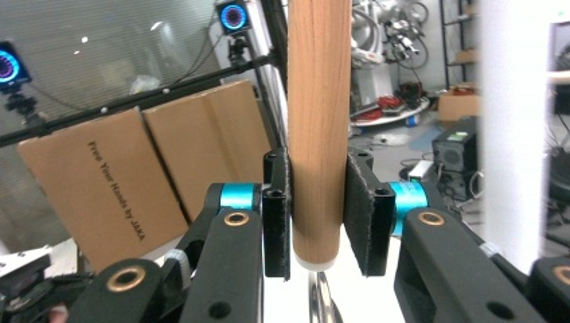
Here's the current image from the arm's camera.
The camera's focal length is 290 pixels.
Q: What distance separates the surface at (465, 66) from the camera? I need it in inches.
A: 113.9 inches
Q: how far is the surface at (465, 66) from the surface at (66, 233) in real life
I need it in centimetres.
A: 404.7 centimetres
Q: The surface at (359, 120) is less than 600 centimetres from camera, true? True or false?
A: True
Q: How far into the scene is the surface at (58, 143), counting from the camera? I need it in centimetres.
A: 167.6 centimetres
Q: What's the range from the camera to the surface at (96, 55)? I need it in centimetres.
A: 259.5 centimetres
